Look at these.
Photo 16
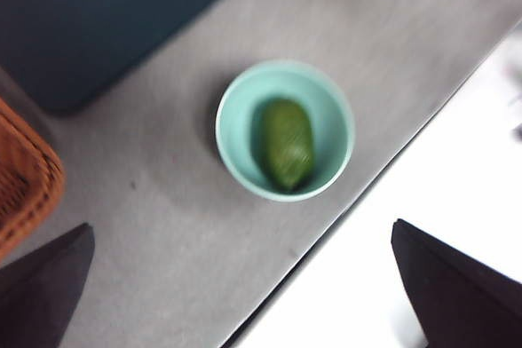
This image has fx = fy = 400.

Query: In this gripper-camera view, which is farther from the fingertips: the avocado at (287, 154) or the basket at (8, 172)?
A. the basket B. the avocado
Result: A. the basket
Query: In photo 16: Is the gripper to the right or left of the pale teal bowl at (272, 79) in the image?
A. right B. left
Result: B. left
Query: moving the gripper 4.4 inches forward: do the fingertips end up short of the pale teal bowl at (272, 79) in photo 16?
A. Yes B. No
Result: A. Yes
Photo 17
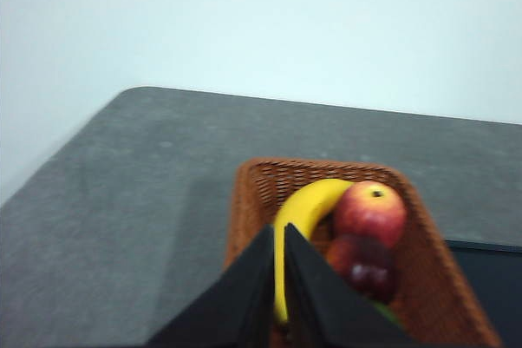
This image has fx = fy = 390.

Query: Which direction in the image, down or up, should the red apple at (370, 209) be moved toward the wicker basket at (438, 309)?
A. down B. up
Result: A. down
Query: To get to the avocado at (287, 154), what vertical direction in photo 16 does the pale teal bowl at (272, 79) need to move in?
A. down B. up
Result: A. down
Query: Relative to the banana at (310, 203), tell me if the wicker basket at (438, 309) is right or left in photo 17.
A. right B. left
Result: A. right
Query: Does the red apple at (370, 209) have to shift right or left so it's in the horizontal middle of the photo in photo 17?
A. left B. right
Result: A. left
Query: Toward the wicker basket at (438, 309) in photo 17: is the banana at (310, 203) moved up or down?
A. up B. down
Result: B. down
